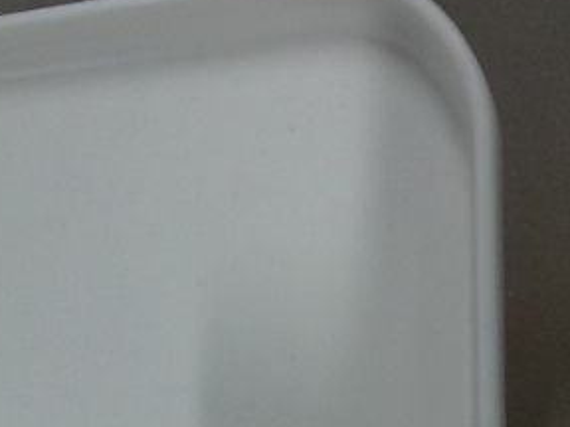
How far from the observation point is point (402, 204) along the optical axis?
8.13 inches

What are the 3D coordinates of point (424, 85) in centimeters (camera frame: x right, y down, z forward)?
(3.2, -3.0, 21.0)

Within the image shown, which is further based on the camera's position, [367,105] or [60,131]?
[60,131]

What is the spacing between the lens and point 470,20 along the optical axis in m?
0.244

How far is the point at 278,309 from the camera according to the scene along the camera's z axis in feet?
0.705

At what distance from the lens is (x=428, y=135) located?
0.207 metres

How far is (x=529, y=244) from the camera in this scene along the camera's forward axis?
226 millimetres

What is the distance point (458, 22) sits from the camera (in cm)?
24.6

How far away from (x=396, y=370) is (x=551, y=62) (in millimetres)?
91

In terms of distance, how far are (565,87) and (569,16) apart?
0.75 inches

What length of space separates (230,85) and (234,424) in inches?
3.21

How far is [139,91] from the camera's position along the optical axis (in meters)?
0.239

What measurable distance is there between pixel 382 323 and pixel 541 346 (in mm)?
46

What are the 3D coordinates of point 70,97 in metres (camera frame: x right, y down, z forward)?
(-0.055, -0.030, 0.247)

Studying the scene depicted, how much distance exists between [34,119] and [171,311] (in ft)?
0.216

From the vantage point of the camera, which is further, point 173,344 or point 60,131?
point 60,131

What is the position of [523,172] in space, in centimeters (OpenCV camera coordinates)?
(6.1, -1.1, 23.0)

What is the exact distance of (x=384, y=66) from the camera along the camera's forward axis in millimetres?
215

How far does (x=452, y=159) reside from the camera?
0.204m
